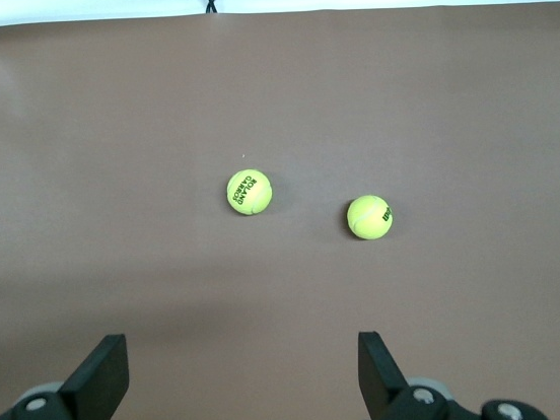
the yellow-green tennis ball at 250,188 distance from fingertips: 41.9 cm
